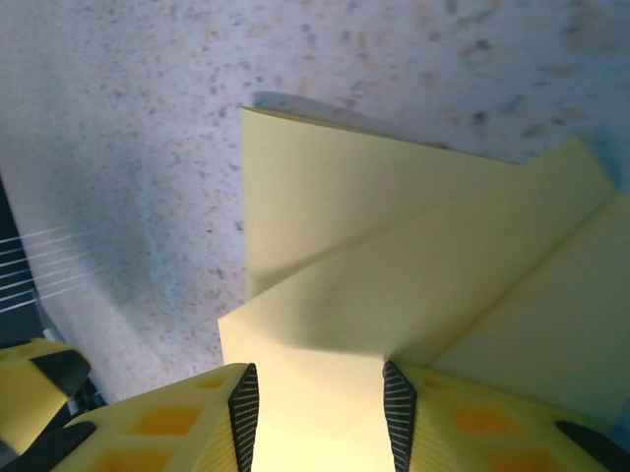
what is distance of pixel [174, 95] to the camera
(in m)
0.130 metres
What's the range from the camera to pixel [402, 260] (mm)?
81 millimetres
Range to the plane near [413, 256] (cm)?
7.9 centimetres
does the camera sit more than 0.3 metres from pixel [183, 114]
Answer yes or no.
no
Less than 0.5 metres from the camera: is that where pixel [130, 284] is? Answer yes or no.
yes
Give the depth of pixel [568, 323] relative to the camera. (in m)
0.062 metres
